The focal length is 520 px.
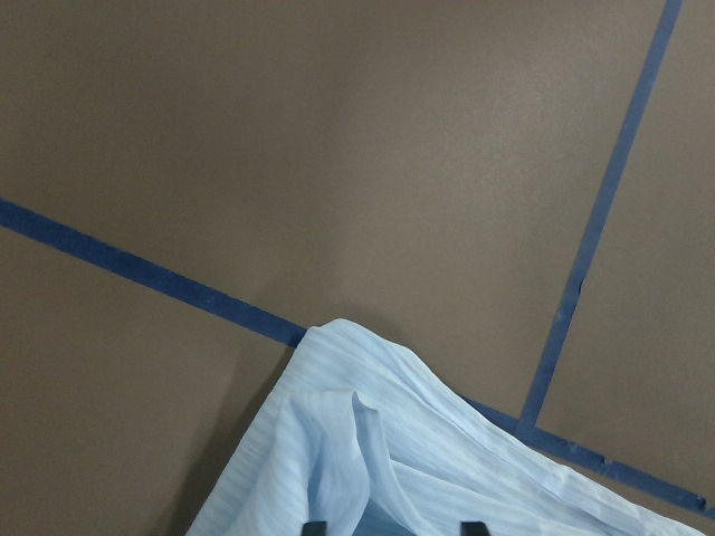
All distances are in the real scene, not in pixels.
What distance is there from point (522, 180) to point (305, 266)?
0.391 feet

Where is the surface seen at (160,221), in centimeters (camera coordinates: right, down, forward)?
(-8.1, -2.0, 21.4)

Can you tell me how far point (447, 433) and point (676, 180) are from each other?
0.192m

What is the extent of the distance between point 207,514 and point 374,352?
0.095 metres

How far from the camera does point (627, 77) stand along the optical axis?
28.2 centimetres

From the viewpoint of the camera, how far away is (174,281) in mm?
215

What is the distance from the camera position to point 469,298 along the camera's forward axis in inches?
9.83

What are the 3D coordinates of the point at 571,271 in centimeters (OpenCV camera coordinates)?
(11.0, 0.0, 26.7)

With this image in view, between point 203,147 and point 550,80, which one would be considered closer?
point 203,147

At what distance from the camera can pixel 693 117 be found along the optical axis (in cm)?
29.3

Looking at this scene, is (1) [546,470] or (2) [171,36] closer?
(2) [171,36]

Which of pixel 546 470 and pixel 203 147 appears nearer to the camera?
pixel 203 147

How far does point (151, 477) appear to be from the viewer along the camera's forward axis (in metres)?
0.211

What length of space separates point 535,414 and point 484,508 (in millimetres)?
51

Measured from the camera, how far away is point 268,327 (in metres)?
0.224

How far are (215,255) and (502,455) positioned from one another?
164 mm

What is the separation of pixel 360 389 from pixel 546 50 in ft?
0.645

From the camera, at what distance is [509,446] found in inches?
9.89

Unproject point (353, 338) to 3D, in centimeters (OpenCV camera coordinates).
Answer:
(-0.2, 3.0, 22.8)

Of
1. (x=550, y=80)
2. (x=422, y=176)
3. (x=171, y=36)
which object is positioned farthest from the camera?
(x=550, y=80)

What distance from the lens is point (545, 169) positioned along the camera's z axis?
266 millimetres

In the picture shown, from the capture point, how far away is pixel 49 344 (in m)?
0.202

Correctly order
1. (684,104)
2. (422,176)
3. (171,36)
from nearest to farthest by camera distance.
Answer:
(171,36) → (422,176) → (684,104)
